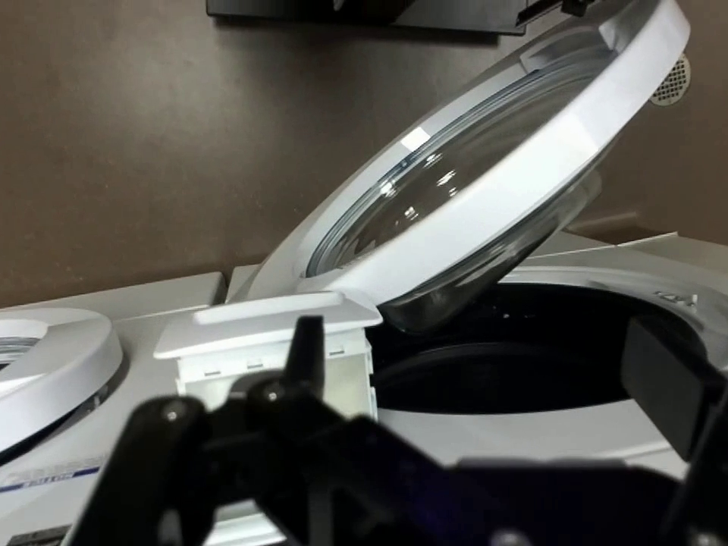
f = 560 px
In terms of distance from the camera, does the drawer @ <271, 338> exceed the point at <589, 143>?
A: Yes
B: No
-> B
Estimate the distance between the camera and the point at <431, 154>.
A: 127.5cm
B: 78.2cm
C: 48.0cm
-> B
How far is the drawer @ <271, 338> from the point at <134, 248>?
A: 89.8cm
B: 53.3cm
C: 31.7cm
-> A
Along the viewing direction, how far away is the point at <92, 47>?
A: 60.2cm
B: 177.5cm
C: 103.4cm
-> C
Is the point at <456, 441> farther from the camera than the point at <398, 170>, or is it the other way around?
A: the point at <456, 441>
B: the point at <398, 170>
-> B
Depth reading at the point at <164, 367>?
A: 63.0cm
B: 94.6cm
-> A
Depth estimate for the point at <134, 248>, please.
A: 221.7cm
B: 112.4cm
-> B
